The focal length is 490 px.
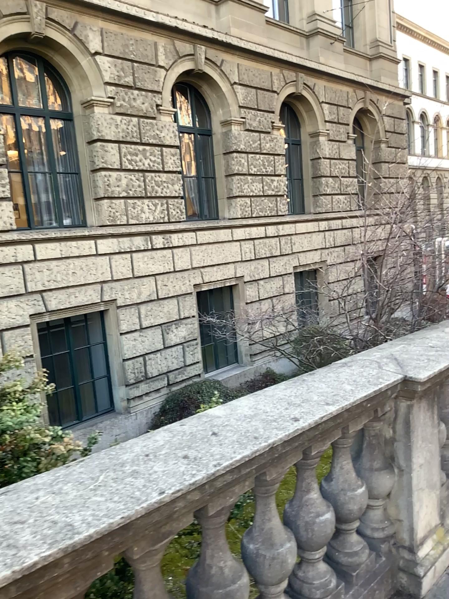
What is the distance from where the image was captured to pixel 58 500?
110cm

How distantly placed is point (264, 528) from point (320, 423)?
0.42 meters

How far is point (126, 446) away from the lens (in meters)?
1.36

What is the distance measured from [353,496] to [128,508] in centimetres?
131

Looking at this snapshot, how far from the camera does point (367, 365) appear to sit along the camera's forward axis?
2.16 m

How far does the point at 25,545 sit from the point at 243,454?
59cm

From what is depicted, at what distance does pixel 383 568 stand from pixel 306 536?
58 centimetres

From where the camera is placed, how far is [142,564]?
130 cm

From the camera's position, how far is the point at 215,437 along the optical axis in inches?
56.3

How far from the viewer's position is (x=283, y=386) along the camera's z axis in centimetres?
196

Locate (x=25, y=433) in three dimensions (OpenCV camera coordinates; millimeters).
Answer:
(-775, 548, 1939)

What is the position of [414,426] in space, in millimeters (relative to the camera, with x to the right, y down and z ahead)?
(844, 589, 2191)

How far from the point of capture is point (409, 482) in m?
2.25

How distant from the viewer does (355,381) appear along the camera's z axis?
1971 millimetres

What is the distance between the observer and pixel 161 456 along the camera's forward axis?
1.30m

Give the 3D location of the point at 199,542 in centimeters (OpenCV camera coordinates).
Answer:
(-10, 103, 203)
